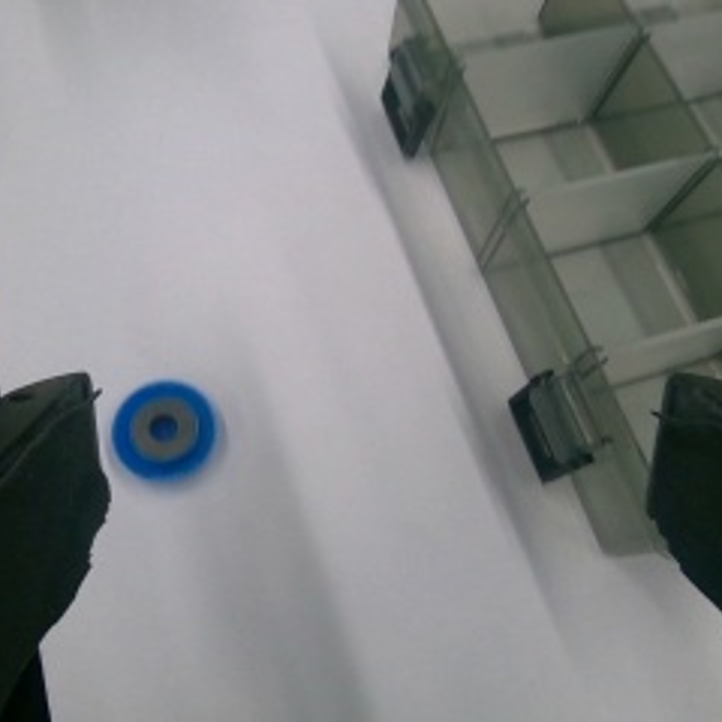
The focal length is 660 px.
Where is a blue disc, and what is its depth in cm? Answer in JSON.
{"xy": [163, 425], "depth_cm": 18.5}
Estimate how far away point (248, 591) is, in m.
0.18
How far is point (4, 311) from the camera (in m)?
0.20
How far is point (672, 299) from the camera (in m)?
0.21
